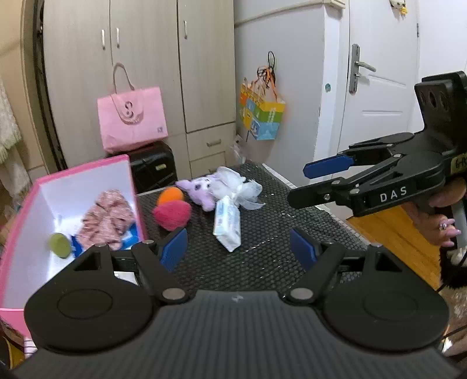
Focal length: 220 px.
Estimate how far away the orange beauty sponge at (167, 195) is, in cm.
40.5
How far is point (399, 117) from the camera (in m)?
1.01
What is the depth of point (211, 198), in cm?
39.0
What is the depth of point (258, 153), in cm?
126.7
